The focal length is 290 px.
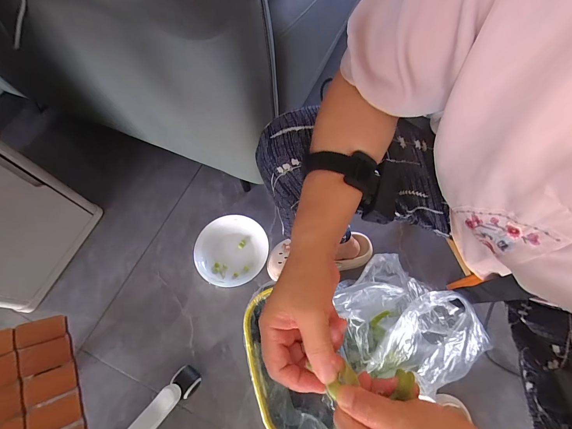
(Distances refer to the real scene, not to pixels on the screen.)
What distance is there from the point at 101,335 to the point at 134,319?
3.06 inches

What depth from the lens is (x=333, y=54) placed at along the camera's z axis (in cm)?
85.9

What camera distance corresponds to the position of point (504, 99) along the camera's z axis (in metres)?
0.222

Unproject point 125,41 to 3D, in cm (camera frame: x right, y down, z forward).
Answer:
(-25.3, -27.3, 45.8)

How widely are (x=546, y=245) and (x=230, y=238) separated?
620mm

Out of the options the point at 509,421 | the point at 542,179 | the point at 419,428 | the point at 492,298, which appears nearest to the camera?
the point at 419,428

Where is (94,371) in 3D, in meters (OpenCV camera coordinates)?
(-0.419, 0.345, 0.637)

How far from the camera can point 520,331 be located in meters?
0.369

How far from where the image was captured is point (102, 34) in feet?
1.526

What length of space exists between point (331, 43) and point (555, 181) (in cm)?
73.9

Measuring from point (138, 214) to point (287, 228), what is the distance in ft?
1.726

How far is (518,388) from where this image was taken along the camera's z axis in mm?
587

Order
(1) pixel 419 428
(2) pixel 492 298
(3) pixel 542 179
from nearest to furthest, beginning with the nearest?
(1) pixel 419 428 < (3) pixel 542 179 < (2) pixel 492 298

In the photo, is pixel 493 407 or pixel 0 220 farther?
pixel 0 220

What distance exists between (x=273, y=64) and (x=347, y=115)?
257mm

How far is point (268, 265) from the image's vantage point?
0.684 meters

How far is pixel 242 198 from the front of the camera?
2.649ft

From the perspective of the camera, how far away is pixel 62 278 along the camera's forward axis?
745 millimetres

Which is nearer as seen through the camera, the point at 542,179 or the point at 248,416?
the point at 542,179

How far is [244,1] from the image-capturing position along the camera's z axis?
327mm

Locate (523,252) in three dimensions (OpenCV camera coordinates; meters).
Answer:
(0.213, 0.034, 0.261)

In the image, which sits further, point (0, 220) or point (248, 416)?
point (0, 220)

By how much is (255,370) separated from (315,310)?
1.129 ft
